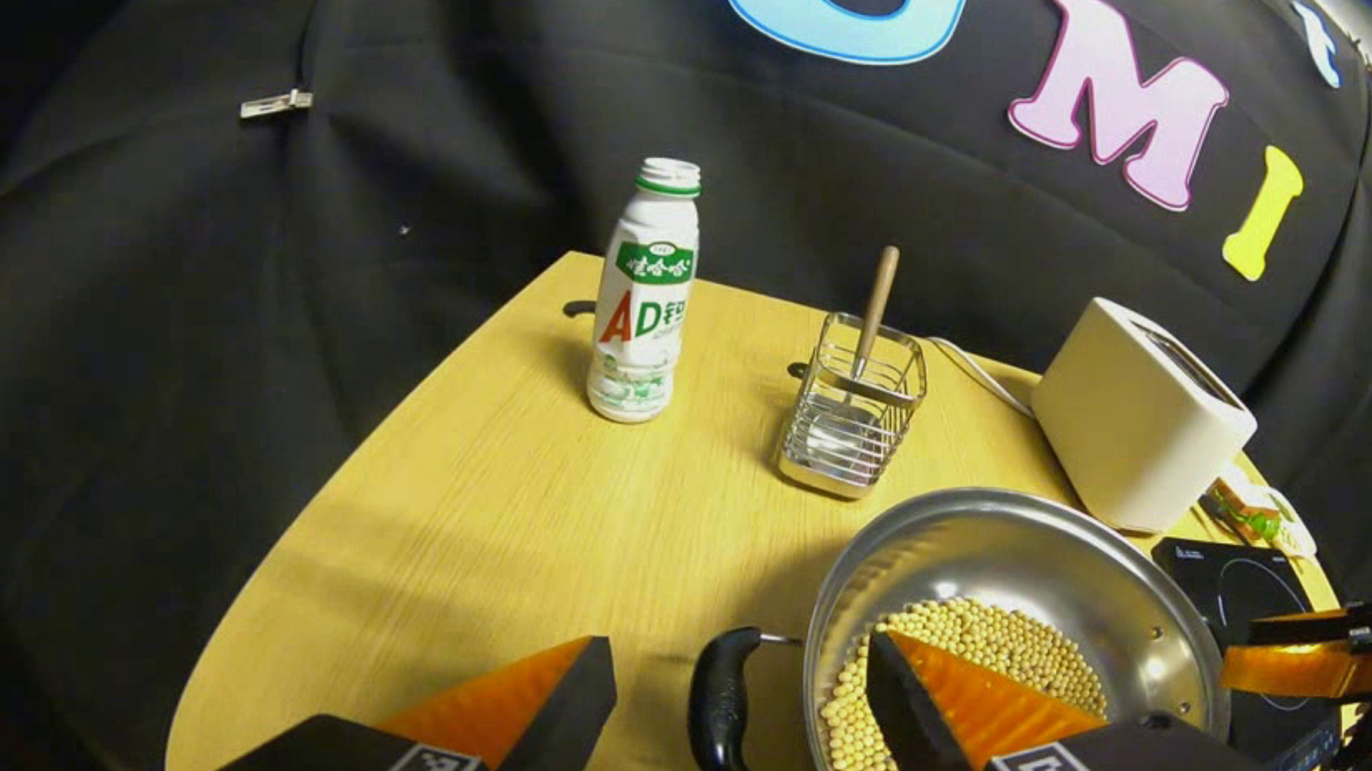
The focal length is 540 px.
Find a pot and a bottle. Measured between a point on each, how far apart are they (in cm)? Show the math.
Pot: at (1003, 547), depth: about 29.4 cm
Bottle: at (649, 270), depth: about 29.8 cm
Gap in the image plane: about 28.4 cm
Depth gap = 29.8 - 29.4 = 0.4 cm
Distance = sqrt(gap in the image plane^2 + depth gap^2) = sqrt(28.4^2 + 0.4^2) = 28.4 cm
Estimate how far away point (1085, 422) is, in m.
0.47
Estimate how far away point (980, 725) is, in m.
0.09
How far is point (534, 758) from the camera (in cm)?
7.9
